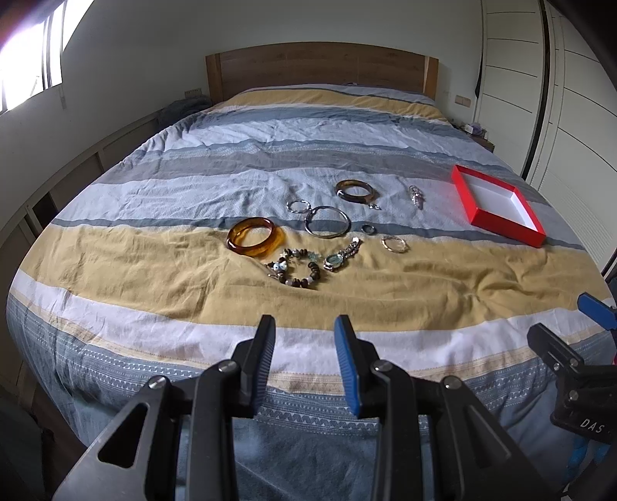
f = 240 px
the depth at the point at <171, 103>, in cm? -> The point at <171, 103> sits about 148.5 centimetres away.
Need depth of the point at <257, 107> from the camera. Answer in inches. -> 46.4 inches, roughly.
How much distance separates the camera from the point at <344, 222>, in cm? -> Roughly 36.8 centimetres from the viewpoint.
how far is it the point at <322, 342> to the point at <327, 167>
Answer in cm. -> approx 40.1 centimetres
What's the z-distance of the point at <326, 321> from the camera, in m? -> Close to 0.242 metres.
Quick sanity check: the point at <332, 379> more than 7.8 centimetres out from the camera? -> Yes
